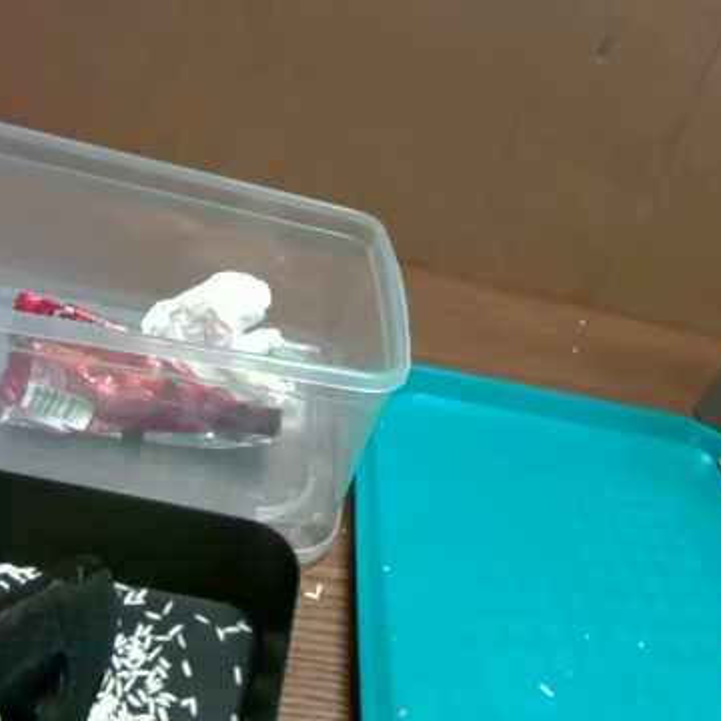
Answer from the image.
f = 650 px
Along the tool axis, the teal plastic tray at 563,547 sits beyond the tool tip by 208 millimeters.
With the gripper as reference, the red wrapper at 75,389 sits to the left.
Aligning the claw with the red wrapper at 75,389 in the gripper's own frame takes 128 millimeters to the left and 39 millimeters down.
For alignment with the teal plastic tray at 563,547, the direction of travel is right.
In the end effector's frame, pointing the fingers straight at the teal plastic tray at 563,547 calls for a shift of 74 millimeters to the right and 179 millimeters down.
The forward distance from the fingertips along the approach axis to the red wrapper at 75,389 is 135 millimeters.
